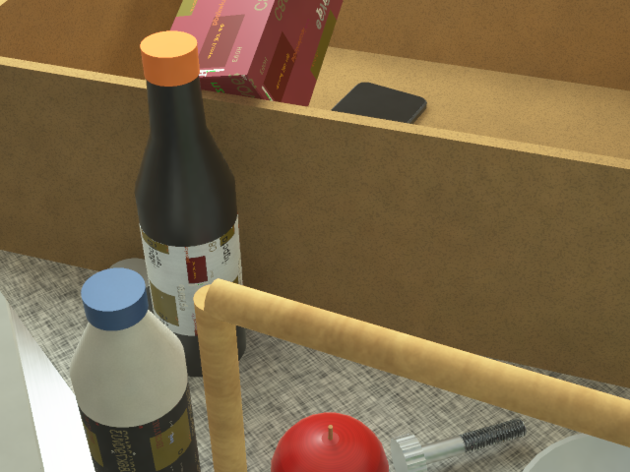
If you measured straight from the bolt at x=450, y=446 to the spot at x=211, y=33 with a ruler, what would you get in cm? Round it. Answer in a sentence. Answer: The vector from the bolt at x=450, y=446 to the spot at x=211, y=33 has a length of 29 cm.
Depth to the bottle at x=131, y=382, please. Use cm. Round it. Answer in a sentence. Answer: The bottle at x=131, y=382 appears at a camera distance of 43 cm.
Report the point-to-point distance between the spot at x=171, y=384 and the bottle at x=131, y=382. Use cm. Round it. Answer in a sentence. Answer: The 3D distance between the spot at x=171, y=384 and the bottle at x=131, y=382 comes to 2 cm.
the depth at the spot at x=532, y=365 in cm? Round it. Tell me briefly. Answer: The spot at x=532, y=365 sits 60 cm from the camera.
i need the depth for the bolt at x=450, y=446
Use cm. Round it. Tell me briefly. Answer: The depth of the bolt at x=450, y=446 is 53 cm.
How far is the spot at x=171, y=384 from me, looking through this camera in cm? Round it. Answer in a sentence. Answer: The range from the camera to the spot at x=171, y=384 is 44 cm.
